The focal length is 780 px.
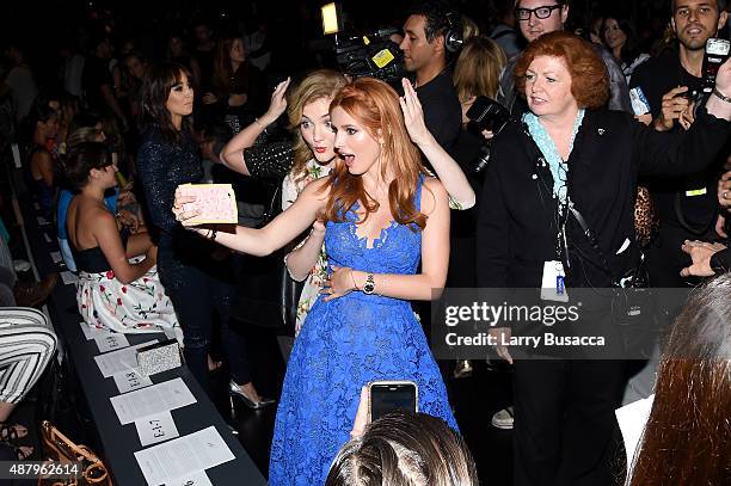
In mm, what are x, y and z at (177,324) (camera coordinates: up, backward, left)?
(-427, -4070, 988)

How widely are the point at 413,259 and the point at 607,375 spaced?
0.83 m

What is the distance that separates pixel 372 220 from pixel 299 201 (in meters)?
0.26

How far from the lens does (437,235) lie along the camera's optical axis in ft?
8.36

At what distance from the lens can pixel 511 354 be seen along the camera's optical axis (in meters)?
2.86

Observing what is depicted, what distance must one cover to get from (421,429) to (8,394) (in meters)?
2.68

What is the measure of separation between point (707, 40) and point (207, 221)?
2264mm

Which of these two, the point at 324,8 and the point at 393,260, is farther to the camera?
the point at 324,8

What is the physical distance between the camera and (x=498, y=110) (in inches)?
116

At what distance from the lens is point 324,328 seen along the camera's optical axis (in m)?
2.62

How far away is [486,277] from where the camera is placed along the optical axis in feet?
9.30

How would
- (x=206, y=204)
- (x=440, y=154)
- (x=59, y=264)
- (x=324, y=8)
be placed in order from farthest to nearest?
1. (x=59, y=264)
2. (x=324, y=8)
3. (x=440, y=154)
4. (x=206, y=204)

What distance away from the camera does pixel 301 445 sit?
8.50 ft

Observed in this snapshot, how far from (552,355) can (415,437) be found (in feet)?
5.44

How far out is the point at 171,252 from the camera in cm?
359

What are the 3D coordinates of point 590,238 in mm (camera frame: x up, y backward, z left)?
(16, -2654, -771)

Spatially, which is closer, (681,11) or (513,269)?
(513,269)

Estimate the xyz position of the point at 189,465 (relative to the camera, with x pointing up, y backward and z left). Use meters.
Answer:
(-0.74, -2.57, 0.58)

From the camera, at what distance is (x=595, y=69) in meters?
2.64

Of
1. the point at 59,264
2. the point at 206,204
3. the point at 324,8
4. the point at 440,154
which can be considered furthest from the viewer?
the point at 59,264

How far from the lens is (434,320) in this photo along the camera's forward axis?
373 centimetres

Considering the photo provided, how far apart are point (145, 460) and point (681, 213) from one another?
2415mm
